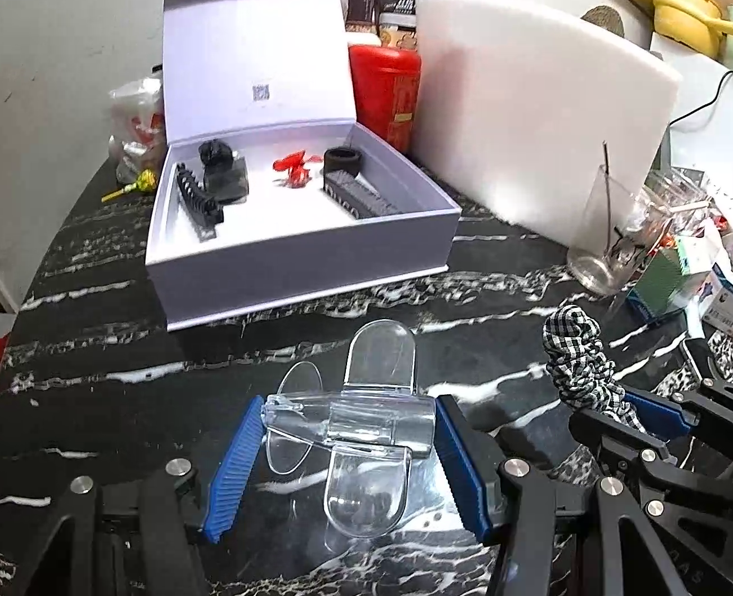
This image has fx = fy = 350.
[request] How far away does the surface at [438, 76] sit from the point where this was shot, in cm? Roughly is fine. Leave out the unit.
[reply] 36
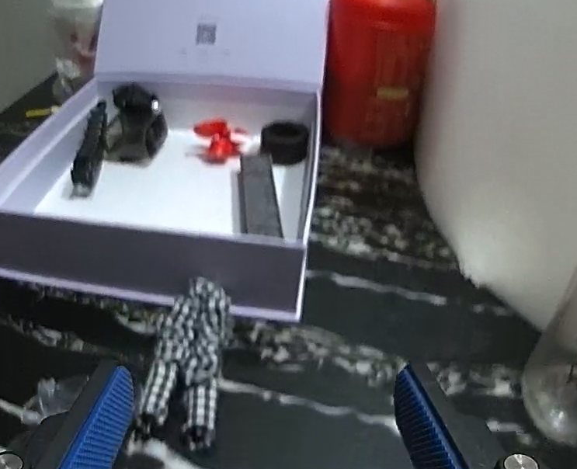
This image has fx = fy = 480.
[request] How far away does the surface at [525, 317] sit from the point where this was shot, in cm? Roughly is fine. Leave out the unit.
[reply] 30
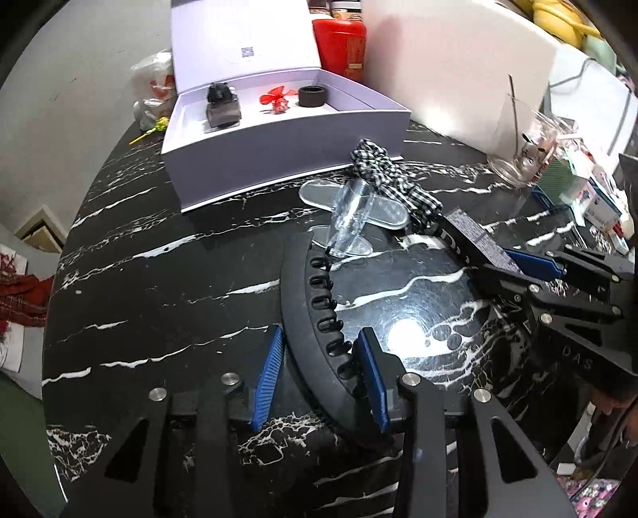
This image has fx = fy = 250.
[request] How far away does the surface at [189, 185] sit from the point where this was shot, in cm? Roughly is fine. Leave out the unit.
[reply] 17
